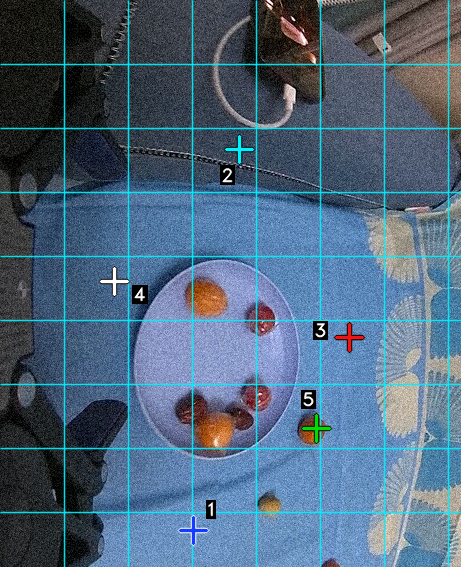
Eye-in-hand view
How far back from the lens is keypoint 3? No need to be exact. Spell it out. forty-nine centimetres
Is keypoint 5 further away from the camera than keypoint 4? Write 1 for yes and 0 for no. 1
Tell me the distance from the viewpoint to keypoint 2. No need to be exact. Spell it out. thirty-one centimetres
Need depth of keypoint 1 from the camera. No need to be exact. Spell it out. thirty centimetres
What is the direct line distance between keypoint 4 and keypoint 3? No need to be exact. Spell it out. thirty-six centimetres
